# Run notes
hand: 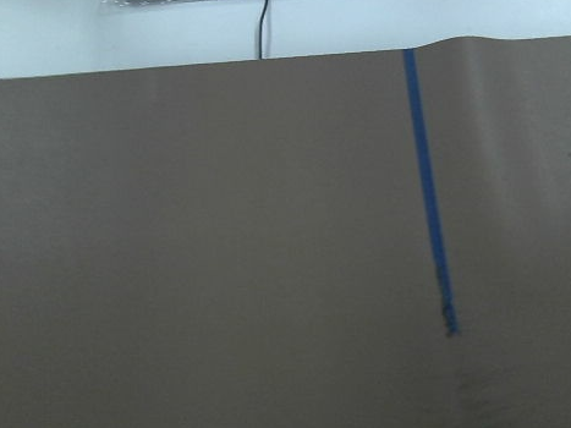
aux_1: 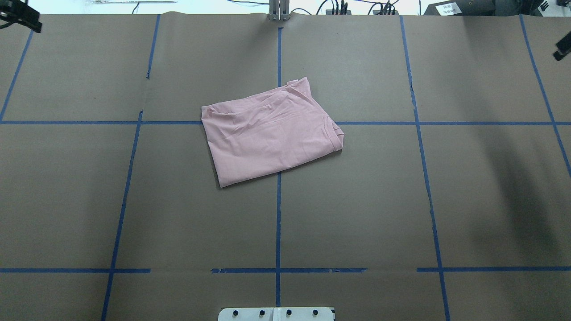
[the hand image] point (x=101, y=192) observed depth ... 495 mm
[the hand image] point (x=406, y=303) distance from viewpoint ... 432 mm
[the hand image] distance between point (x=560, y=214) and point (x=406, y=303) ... 143 mm
